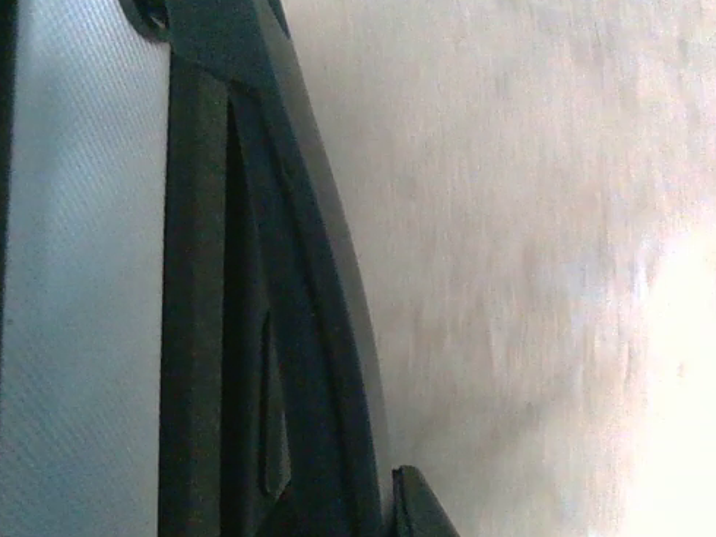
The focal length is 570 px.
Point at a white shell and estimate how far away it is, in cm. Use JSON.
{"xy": [72, 315], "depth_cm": 9.6}
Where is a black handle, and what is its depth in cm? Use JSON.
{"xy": [319, 329], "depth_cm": 7.1}
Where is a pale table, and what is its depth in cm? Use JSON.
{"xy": [539, 169], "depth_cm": 12.7}
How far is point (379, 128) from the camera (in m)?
0.14
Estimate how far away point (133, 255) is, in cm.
10.7
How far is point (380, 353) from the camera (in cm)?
13.8
